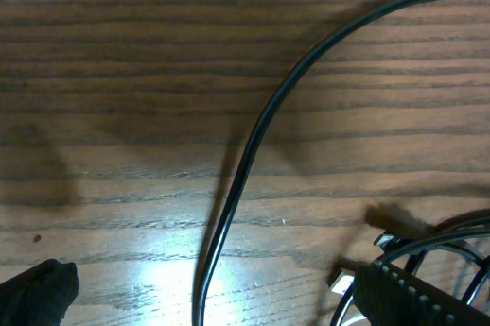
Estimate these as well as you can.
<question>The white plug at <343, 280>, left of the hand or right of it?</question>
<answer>right</answer>
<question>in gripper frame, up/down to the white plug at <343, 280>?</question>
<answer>1.5 inches down</answer>
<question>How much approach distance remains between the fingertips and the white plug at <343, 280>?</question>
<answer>1.4 inches</answer>
